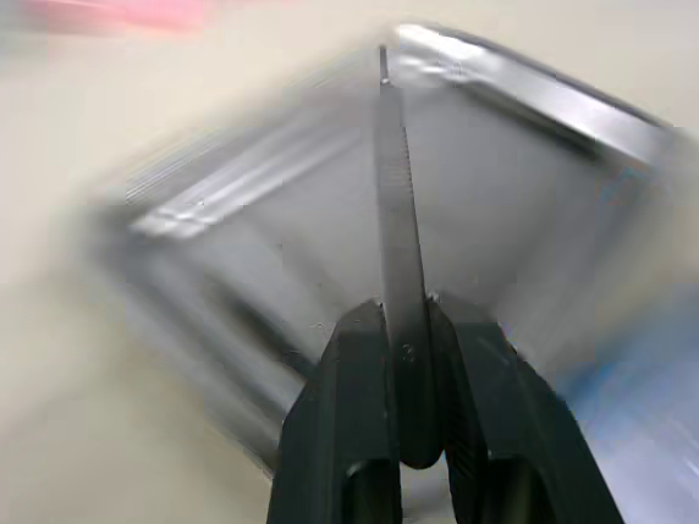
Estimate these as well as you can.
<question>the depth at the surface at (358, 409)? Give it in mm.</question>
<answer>64</answer>
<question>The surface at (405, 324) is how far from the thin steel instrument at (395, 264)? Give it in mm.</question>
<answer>15</answer>
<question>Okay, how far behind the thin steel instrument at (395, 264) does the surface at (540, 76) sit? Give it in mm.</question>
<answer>241</answer>
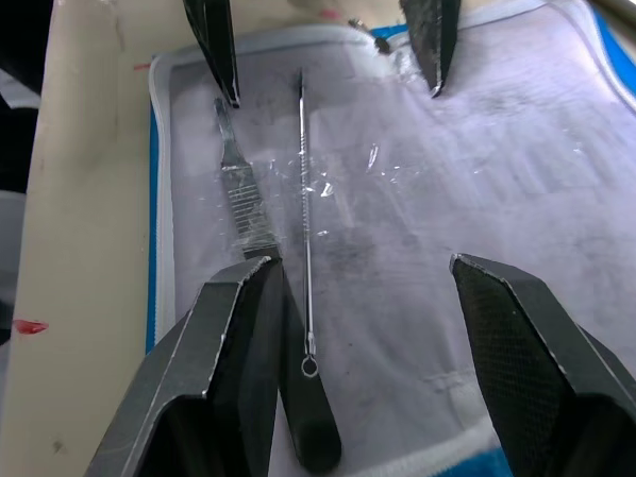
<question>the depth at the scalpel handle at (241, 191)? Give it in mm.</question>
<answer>140</answer>
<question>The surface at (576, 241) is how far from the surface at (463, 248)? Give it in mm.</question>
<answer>37</answer>
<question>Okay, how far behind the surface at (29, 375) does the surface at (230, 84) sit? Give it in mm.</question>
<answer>32</answer>
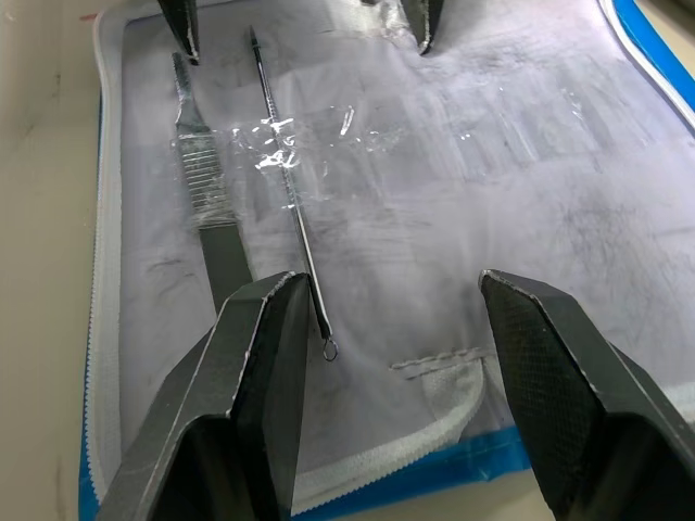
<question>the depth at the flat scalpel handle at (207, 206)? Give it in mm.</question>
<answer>118</answer>
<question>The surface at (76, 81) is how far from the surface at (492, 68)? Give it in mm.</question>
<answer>144</answer>
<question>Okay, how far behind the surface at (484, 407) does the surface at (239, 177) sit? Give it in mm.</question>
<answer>28</answer>
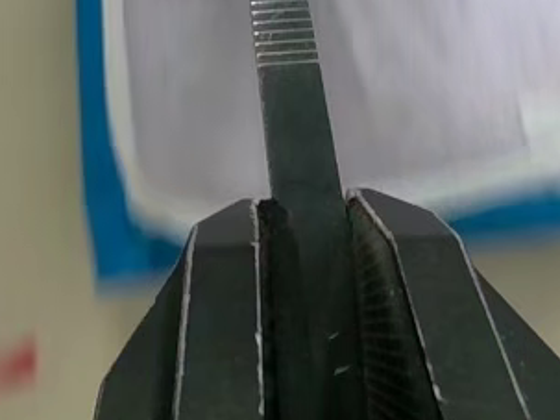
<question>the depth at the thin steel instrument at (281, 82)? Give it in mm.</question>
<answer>118</answer>
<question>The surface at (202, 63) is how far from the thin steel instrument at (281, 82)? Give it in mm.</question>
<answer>23</answer>
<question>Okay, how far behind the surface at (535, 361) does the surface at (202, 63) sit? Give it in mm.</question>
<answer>68</answer>
